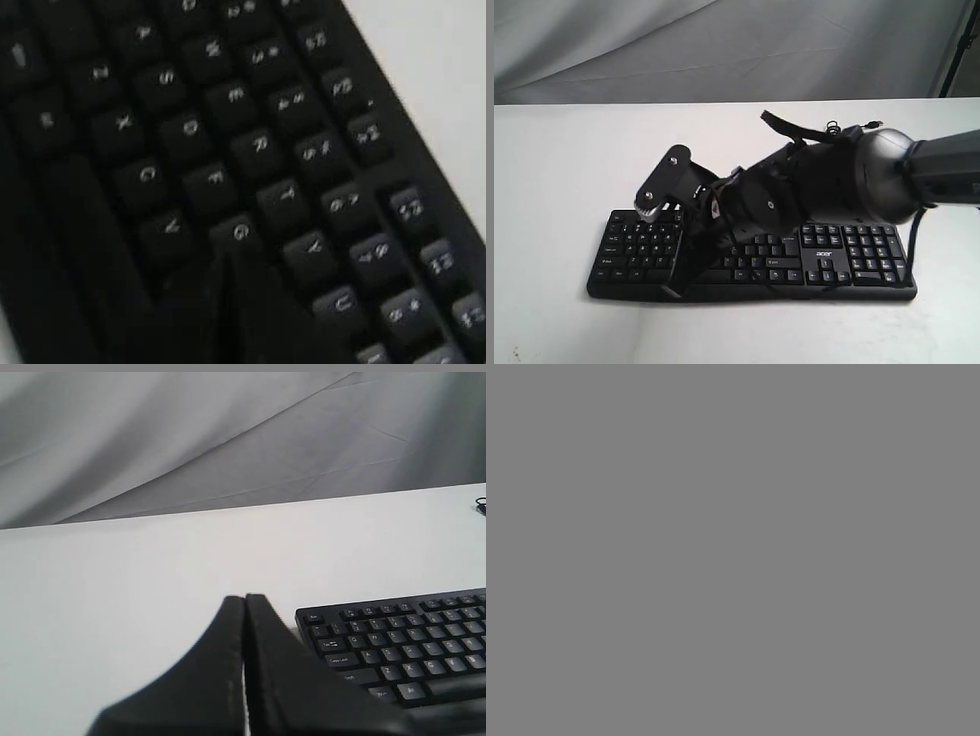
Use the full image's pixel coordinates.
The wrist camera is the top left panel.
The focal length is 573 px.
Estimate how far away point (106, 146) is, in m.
0.18
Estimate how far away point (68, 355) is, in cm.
16.2
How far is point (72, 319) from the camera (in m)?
0.17
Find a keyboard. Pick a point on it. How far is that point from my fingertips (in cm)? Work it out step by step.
Where the fingertips would meet: pixel (226, 314), depth ≈ 12.0 cm
Keyboard: pixel (197, 72), depth ≈ 19.0 cm
Forward = object depth - fingertip depth = 19.0 - 12.0 = 7.0 cm
Right of the fingertips ≈ -0.8 cm
Down from the fingertips ≈ -6.0 cm
Straight-line distance = sqrt(forward^2 + right^2 + down^2) = sqrt(7.0^2 + (-0.8)^2 + (-6.0)^2) = 9.3 cm
